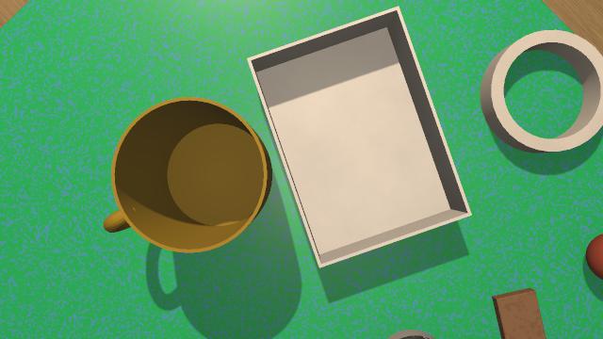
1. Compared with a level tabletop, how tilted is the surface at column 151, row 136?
Roughly 89°.
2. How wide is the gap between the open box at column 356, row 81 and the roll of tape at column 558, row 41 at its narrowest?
Roughly 5 centimeters.
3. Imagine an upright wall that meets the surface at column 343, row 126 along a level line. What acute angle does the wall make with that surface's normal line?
Roughly 0°.
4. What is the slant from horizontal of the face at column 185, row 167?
Roughly 0°.
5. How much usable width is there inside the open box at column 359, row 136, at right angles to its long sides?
Roughly 11 centimeters.
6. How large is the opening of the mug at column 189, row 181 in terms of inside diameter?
Roughly 9 centimeters.
